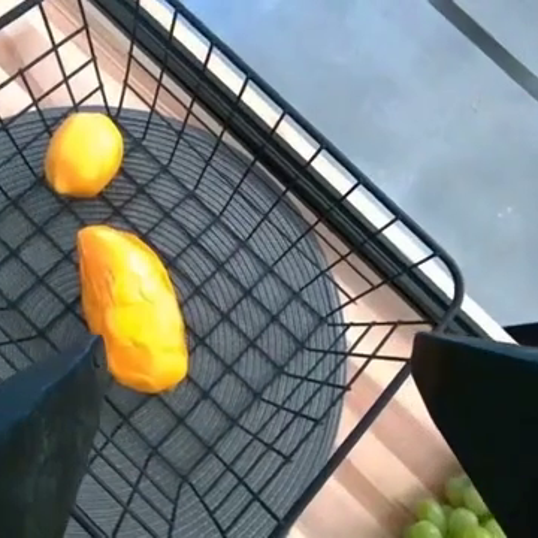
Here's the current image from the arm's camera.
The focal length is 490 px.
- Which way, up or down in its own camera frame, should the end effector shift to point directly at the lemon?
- up
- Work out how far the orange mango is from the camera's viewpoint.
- approx. 0.301 m
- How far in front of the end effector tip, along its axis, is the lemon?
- approx. 0.248 m
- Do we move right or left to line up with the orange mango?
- left
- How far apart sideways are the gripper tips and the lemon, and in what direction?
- 0.104 m left
